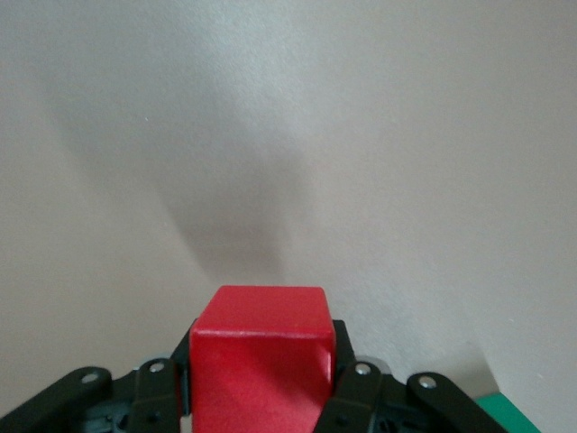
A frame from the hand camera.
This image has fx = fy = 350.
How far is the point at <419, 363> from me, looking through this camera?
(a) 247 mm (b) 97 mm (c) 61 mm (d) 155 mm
a
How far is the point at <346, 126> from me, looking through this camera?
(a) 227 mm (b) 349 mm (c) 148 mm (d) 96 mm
a
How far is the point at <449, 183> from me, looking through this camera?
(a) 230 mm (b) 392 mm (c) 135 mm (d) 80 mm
a
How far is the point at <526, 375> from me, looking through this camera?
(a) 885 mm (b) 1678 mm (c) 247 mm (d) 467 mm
c
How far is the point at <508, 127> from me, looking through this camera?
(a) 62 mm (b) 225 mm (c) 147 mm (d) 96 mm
b
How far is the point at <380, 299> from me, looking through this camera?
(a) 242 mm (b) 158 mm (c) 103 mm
a
